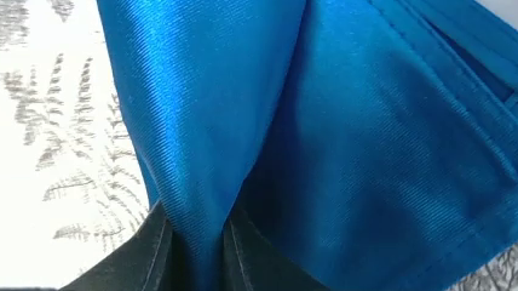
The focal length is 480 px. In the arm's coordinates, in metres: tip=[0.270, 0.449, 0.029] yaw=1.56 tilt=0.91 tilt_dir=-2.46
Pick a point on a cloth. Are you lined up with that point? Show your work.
Cloth: pixel (205, 32)
Where the gripper would land if it went straight down: (220, 199)
Offset right in the image: about 0.020 m, after correcting for the viewing angle (in raw pixels, the point is left of the landing spot)
Offset up in the image: about 0.052 m
Image right, in the arm's axes = (cos(yaw), sin(yaw)) = (cos(1.56), sin(1.56)) = (0.011, 1.000)
Image up, in the arm's axes = (-sin(yaw), cos(yaw)) = (-1.000, 0.011)
Move = offset right * image right + offset up * image up = 0.020 * (0.011, 1.000) + 0.052 * (-1.000, 0.011) = (-0.052, 0.021) m
New position = tip + move = (0.270, 0.449) + (-0.052, 0.021) = (0.218, 0.470) m
Length of the move = sqrt((-0.052)^2 + 0.021^2) = 0.056 m
Lined up (within 0.02 m)? 0.056 >= 0.02, so no
